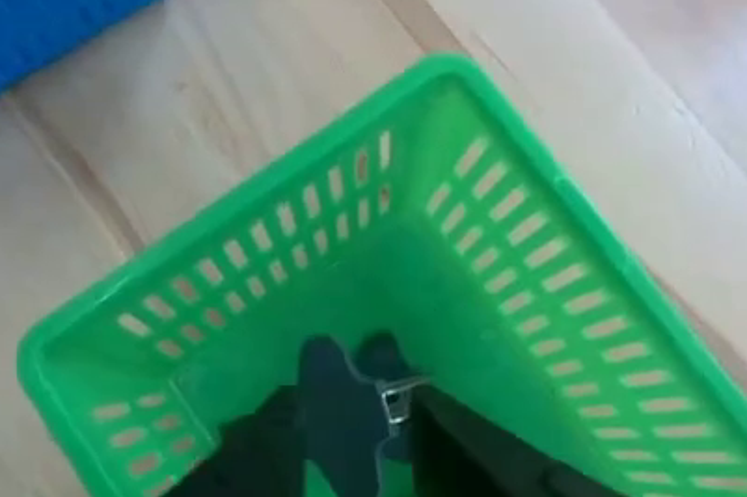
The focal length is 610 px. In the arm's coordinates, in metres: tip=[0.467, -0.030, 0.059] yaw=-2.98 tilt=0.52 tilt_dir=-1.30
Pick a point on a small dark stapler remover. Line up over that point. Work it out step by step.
Small dark stapler remover: at (332, 416)
Where the gripper would land: (368, 418)
Error right in the picture ~ -0.008 m
Error up in the picture ~ 0.000 m
Picture right, in the arm's axes = (cos(yaw), sin(yaw)) = (cos(-2.98), sin(-2.98)) = (-0.987, -0.161)
Picture up, in the arm's axes = (-sin(yaw), cos(yaw)) = (0.161, -0.987)
Move = error right * picture right + error up * picture up = -0.008 * (-0.987, -0.161) + 0.000 * (0.161, -0.987) = (0.008, 0.001) m
Target = tip + move = (0.467, -0.030) + (0.008, 0.001) = (0.475, -0.029) m
Distance to move = sqrt(0.008**2 + 0.001**2) = 0.008 m
Lined up before moving (within 0.02 m)? 0.008 < 0.02, so yes
